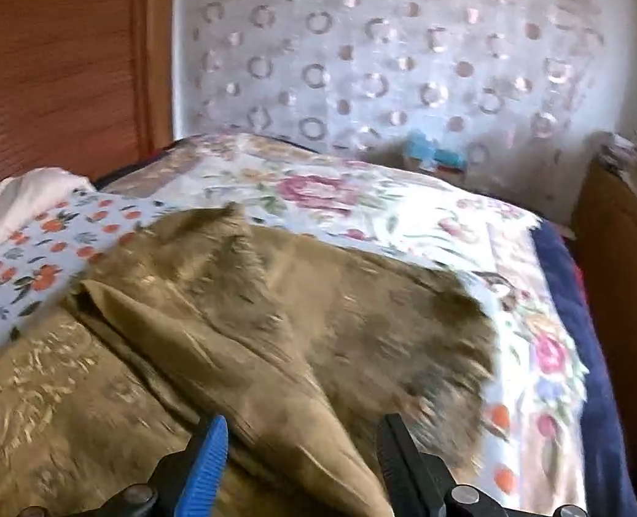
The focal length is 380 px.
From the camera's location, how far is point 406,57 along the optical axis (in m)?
1.761

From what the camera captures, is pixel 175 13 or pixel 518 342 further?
pixel 175 13

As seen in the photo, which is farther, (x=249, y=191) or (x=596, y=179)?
(x=596, y=179)

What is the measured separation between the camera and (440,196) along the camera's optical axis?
4.562 feet

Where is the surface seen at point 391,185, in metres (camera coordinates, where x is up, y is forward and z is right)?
(0.279, 1.424, 0.271)

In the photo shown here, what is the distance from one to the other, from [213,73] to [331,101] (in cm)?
69.2

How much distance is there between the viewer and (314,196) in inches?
50.06

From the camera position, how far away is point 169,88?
6.650ft

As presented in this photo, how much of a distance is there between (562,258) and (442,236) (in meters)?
0.469

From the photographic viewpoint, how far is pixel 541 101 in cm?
163.7

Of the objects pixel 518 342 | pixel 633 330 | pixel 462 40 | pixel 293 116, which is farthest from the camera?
pixel 293 116

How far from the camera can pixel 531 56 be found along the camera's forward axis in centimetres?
153.5

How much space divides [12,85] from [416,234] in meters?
1.207

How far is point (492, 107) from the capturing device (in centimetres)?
175.9

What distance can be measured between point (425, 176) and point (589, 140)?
3.493ft

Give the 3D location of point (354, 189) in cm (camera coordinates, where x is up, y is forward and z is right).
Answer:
(24.6, 135.7, 12.7)

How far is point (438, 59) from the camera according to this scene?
67.75 inches
